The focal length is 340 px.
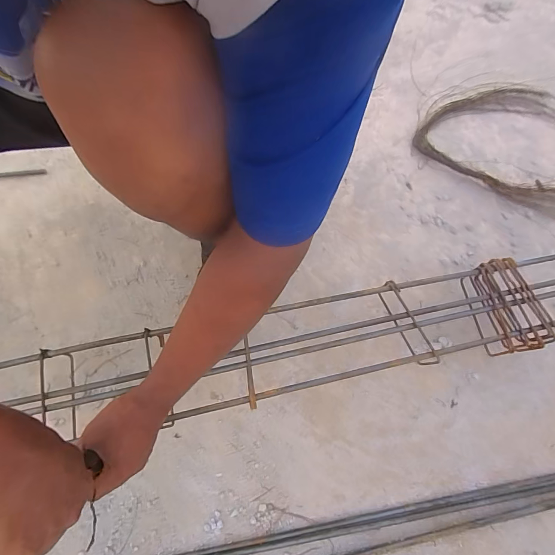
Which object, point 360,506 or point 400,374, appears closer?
point 360,506

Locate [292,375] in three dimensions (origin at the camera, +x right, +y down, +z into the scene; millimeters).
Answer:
(29, 187, 634)

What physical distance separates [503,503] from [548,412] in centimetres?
21.2

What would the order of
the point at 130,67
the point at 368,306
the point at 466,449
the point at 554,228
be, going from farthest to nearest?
the point at 554,228
the point at 368,306
the point at 466,449
the point at 130,67

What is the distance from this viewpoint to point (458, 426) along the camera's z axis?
1.929 feet

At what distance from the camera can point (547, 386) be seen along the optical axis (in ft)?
2.249

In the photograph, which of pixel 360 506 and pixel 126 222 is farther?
pixel 126 222

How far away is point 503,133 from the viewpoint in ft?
2.990

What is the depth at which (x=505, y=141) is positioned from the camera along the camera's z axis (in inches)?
35.39

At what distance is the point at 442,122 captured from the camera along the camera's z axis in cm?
88.2

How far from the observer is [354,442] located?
0.582 metres

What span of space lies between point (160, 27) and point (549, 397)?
2.821ft

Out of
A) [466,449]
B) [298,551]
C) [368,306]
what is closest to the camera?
[298,551]

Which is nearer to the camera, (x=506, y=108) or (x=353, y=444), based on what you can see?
(x=353, y=444)

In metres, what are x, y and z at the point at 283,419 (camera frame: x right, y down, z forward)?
(0.011, 0.256, 0.596)

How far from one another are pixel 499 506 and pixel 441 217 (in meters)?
0.569

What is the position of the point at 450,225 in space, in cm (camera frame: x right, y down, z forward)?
(39.9, -11.6, 79.3)

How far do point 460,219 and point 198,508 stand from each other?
2.640ft

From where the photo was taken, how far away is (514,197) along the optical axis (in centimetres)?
81.7

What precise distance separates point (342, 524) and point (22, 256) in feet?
2.663

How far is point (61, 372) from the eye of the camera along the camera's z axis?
629 mm

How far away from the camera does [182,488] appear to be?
55.3cm

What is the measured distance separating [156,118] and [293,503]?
58.6cm
